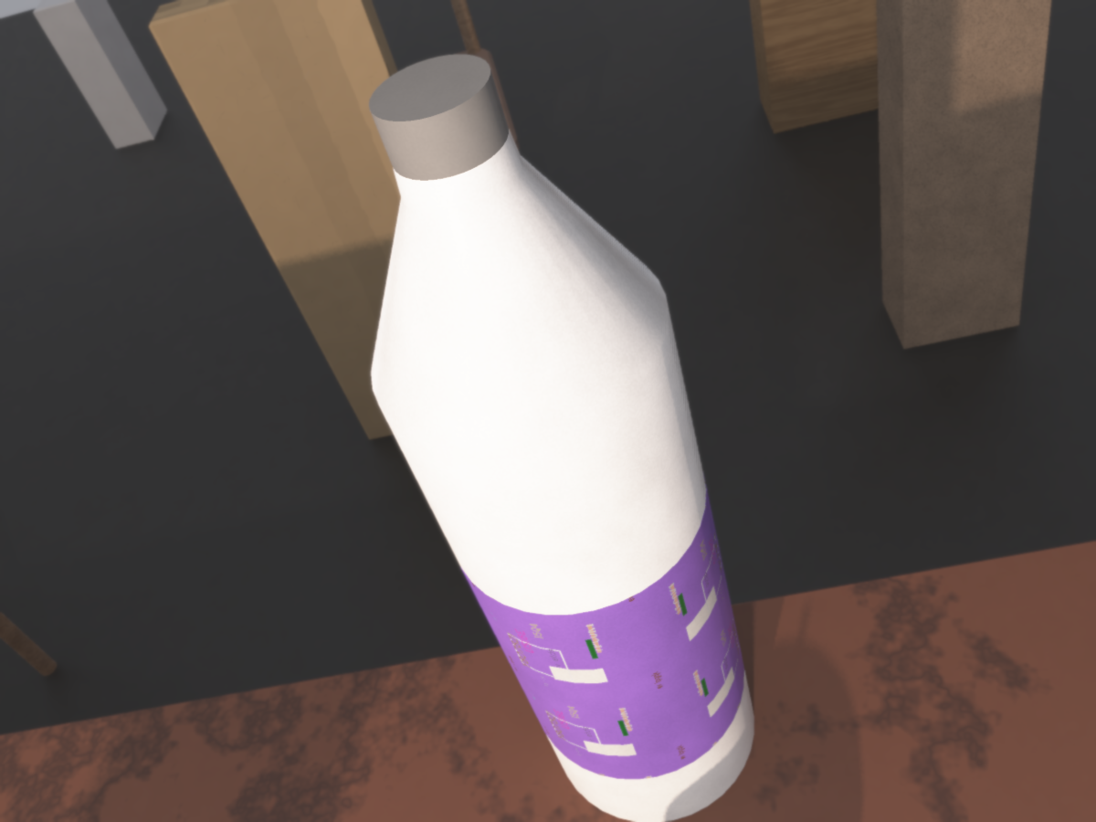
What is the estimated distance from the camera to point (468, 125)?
0.768 feet

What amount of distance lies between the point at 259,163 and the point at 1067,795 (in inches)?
55.49

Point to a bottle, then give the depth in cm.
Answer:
[557,451], 26.6 cm

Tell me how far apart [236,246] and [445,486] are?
2.48 m

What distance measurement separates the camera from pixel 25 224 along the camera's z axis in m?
2.99

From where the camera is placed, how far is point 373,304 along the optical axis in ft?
5.69

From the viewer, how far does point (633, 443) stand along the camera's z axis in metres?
0.28

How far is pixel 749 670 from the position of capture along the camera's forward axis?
0.46m

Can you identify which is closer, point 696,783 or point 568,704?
point 568,704

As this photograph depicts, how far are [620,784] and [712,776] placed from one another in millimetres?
39

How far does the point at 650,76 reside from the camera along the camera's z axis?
2.70 m

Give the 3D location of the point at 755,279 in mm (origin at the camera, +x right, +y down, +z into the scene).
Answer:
(410, -260, 2018)

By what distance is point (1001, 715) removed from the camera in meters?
0.42

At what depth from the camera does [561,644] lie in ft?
1.08

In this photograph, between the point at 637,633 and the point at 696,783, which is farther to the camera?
the point at 696,783

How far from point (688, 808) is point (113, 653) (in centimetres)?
156.5

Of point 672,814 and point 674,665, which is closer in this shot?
point 674,665

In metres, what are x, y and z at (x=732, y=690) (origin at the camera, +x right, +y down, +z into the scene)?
(0.071, 0.107, 0.394)
